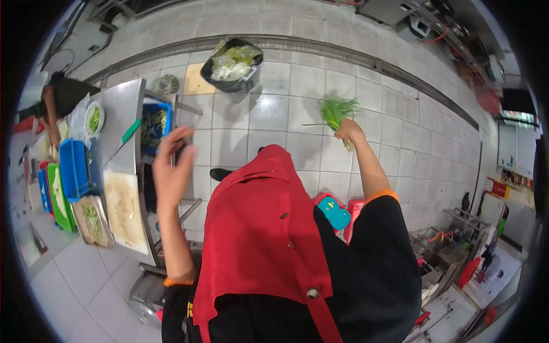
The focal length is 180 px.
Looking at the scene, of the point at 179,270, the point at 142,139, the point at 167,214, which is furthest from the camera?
the point at 142,139

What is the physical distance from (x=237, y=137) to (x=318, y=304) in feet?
4.36

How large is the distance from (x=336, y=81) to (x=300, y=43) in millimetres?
485

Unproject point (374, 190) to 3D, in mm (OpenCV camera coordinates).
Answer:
(241, 31, 397)

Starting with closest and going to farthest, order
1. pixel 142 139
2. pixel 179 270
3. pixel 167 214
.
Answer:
pixel 167 214
pixel 179 270
pixel 142 139

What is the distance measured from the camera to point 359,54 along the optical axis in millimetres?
1278

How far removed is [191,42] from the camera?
111.2 centimetres

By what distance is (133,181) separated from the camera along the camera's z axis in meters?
0.48

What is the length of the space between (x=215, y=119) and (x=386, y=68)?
1757 millimetres

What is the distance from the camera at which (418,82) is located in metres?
1.32

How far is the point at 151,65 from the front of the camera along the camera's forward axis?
1103mm

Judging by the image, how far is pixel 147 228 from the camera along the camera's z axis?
21.84 inches

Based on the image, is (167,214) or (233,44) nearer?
(167,214)

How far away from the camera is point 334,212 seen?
133.5 cm

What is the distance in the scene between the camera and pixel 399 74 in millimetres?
1302

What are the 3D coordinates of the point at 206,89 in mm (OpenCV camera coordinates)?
(-591, -737, 1231)

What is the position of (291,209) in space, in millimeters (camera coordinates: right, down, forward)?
(23, 55, 311)

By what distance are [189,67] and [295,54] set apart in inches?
36.69

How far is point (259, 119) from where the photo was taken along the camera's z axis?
1.32 meters

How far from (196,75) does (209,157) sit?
2.446 ft

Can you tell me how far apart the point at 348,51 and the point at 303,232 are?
1.77 metres

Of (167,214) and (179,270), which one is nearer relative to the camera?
(167,214)
